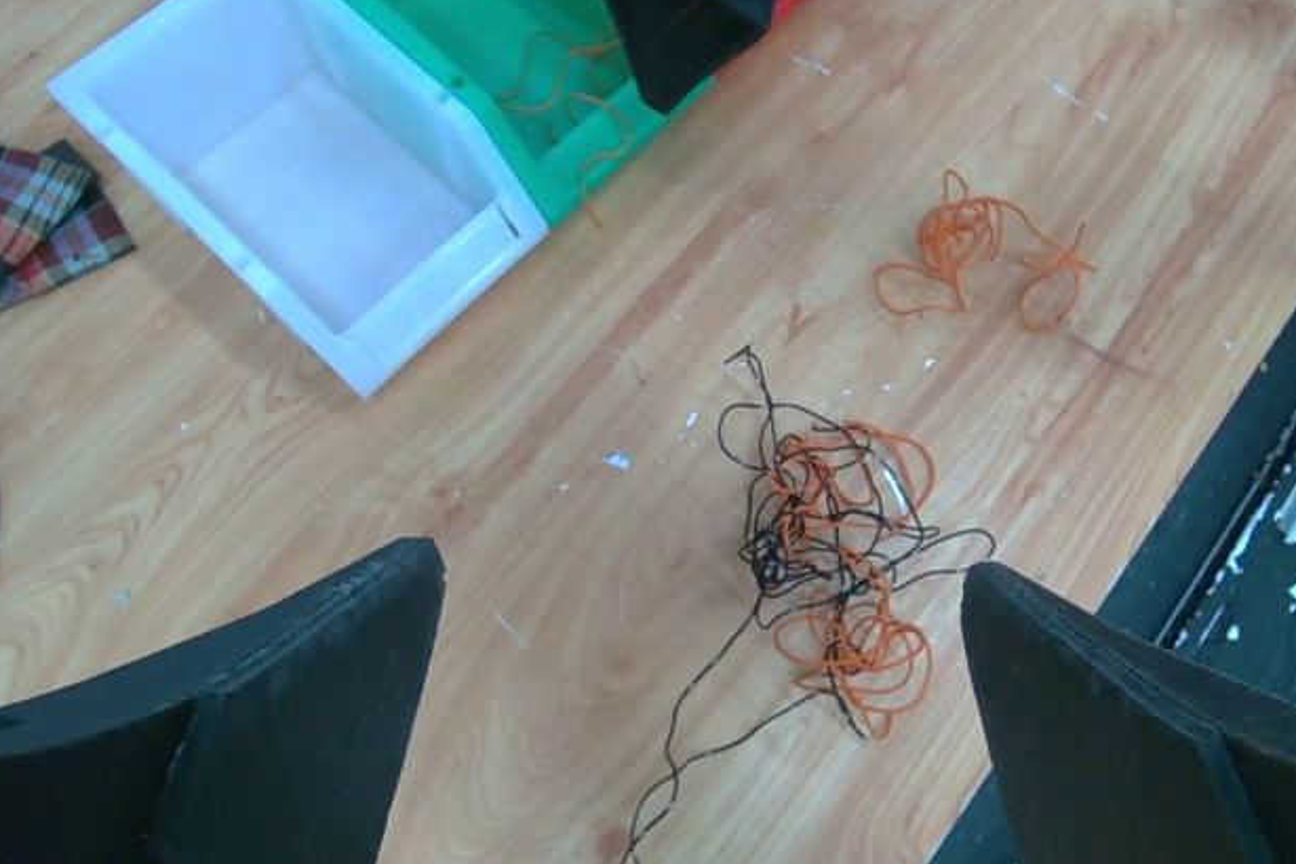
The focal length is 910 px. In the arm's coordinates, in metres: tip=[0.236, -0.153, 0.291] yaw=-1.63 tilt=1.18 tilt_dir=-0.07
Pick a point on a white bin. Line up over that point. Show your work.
White bin: pixel (298, 142)
Spot straight below the gripper: (680, 681)
Gap right in the picture ≈ -0.208 m
Gap up in the picture ≈ 0.267 m
Picture right, in the arm's axes = (cos(yaw), sin(yaw)) = (cos(-1.63), sin(-1.63)) = (-0.059, -0.998)
Picture up, in the arm's axes = (-sin(yaw), cos(yaw)) = (0.998, -0.059)
Move = gap right × picture right + gap up × picture up = -0.208 × (-0.059, -0.998) + 0.267 × (0.998, -0.059) = (0.279, 0.192) m
New position = tip + move = (0.236, -0.153) + (0.279, 0.192) = (0.515, 0.039) m
Distance to move = √(0.279² + 0.192²) = 0.339 m
Already lined up (within 0.02 m)? 0.339 ≥ 0.02, so no
